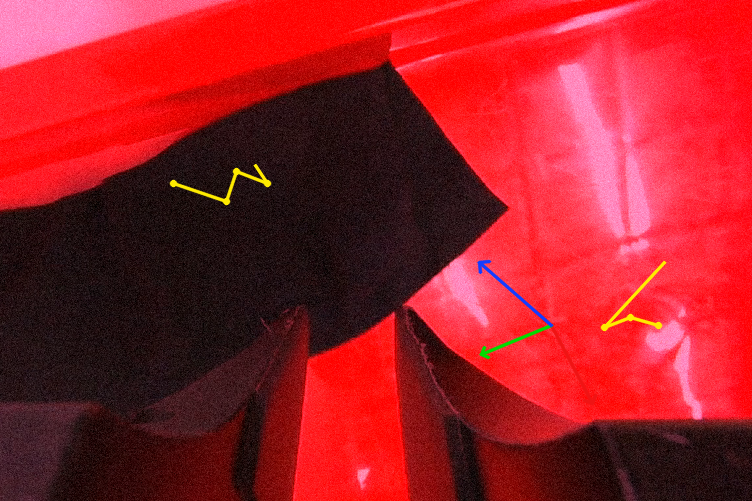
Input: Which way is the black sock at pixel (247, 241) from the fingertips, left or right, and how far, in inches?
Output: Left 1.4 in
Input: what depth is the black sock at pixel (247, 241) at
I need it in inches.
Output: 7.1 in
